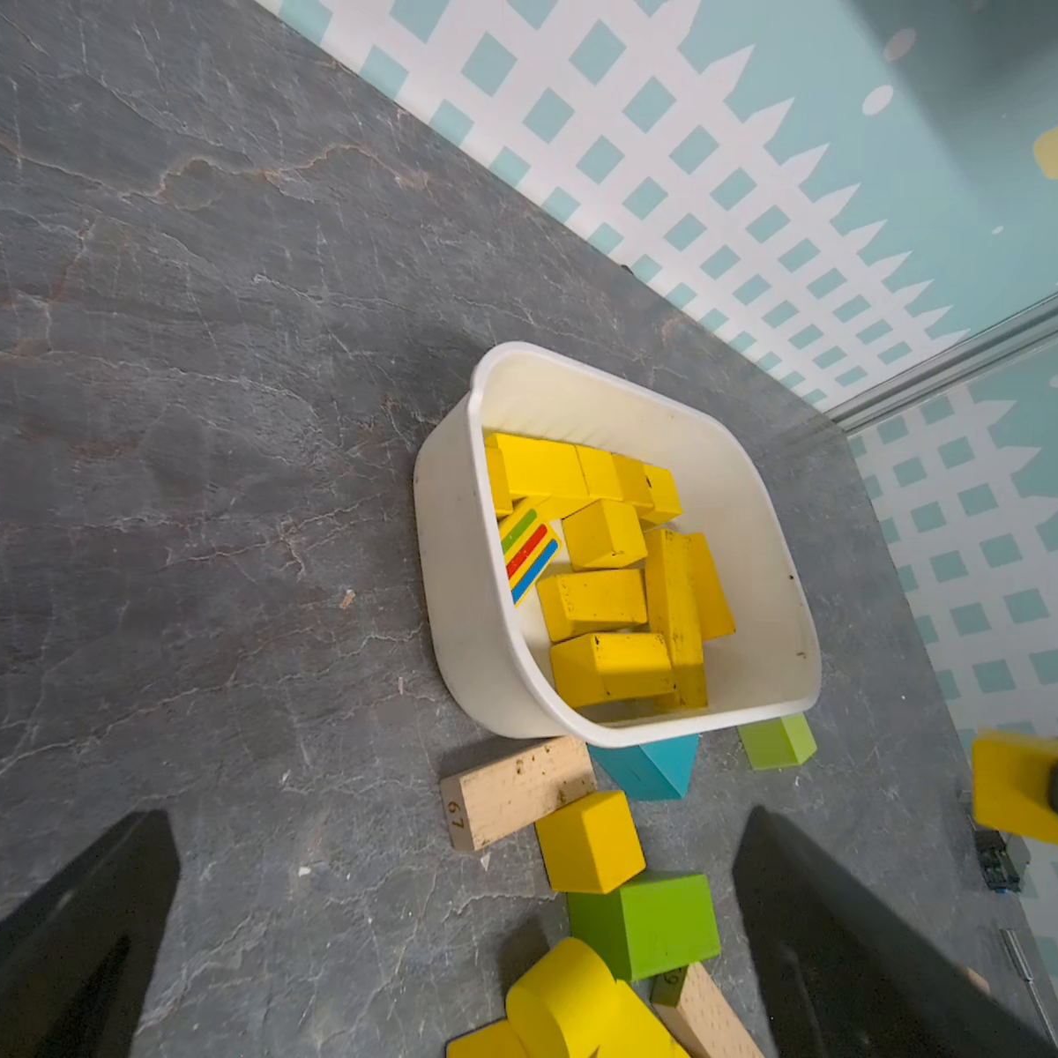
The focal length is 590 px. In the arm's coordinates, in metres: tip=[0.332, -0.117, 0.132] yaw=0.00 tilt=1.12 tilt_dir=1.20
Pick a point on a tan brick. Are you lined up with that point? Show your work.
Tan brick: at (514, 786)
Spot straight below the gripper: (210, 864)
Offset right in the picture ≈ 0.112 m
Offset up in the picture ≈ 0.027 m
Picture right, in the arm's axes = (cos(yaw), sin(yaw)) = (cos(0.00), sin(0.00)) = (1.000, 0.000)
Picture up, in the arm's axes = (-sin(yaw), cos(yaw)) = (0.000, 1.000)
Move = offset right * picture right + offset up * picture up = 0.112 * (1.000, 0.000) + 0.027 * (0.000, 1.000) = (0.112, 0.027) m
Target = tip + move = (0.332, -0.117) + (0.112, 0.027) = (0.444, -0.090) m
Length of the move = sqrt(0.112^2 + 0.027^2) = 0.115 m
Lined up (within 0.02 m)? 0.115 >= 0.02, so no
